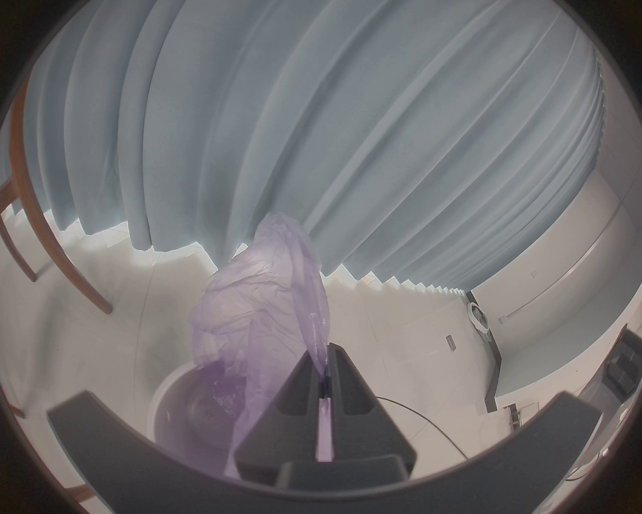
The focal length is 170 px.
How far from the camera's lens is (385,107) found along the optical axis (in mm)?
242

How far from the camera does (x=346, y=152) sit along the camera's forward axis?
31.1cm

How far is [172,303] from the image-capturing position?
354 millimetres

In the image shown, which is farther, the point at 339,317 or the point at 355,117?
the point at 339,317

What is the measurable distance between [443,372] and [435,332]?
25.8cm

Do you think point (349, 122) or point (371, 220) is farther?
point (371, 220)

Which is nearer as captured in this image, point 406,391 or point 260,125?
point 260,125

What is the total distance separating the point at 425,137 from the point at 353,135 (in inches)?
8.08

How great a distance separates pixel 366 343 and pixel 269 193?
2.054ft

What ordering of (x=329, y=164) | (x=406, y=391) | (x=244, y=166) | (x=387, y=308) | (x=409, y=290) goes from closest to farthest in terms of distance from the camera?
(x=244, y=166) → (x=329, y=164) → (x=406, y=391) → (x=387, y=308) → (x=409, y=290)

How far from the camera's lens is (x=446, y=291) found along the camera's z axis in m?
1.398

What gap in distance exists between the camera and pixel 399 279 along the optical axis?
973mm

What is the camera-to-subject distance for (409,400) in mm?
535

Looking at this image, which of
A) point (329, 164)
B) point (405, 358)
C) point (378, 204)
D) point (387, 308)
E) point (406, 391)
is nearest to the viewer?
point (329, 164)

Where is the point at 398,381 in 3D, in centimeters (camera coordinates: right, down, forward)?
(31.4, 50.6, 57.6)

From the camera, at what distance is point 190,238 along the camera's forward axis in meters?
0.431

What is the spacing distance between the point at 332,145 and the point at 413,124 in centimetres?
22.6

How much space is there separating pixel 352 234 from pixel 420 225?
0.247 m

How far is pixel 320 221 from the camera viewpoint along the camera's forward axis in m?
0.550

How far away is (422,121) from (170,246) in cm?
73.7

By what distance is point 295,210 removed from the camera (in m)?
0.422

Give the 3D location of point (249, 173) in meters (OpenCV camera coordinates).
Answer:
(-0.131, -0.153, 0.282)

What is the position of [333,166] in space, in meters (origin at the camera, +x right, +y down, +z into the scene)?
(0.025, -0.189, 0.335)
